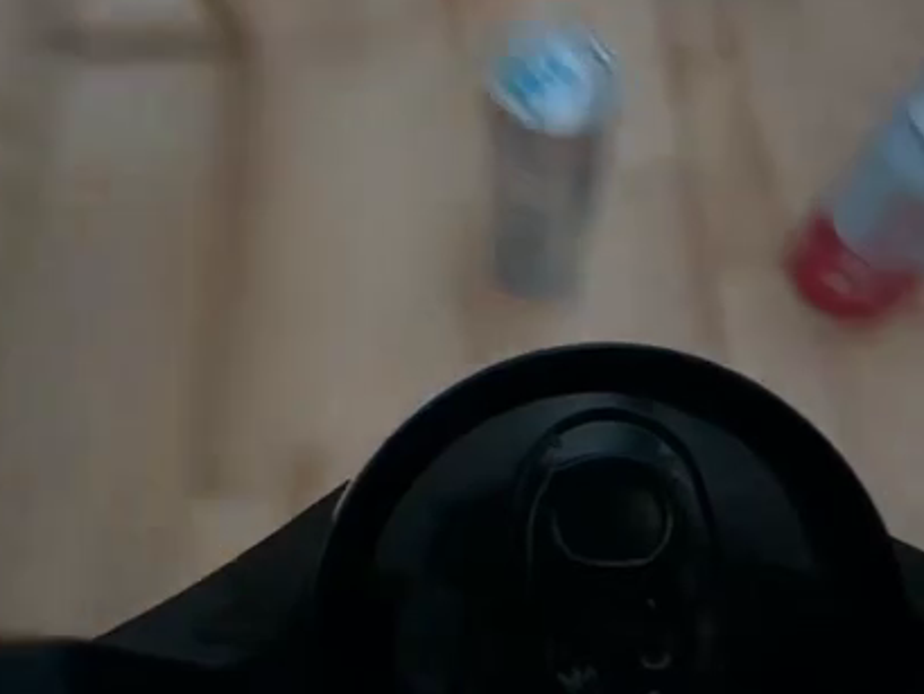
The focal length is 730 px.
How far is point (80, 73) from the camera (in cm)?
45.0
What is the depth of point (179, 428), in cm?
36.6
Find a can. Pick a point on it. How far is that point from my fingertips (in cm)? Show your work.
Where the fingertips would meet: pixel (580, 526), depth ≈ 11.0 cm
Can: pixel (550, 75), depth ≈ 27.6 cm
Ahead = object depth - fingertip depth = 27.6 - 11.0 = 16.6 cm
Right of the fingertips ≈ 0.4 cm
Down from the fingertips ≈ -14.1 cm
Straight-line distance = sqrt(ahead^2 + right^2 + down^2) = sqrt(16.6^2 + 0.4^2 + (-14.1)^2) = 21.8 cm
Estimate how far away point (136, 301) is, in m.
0.392
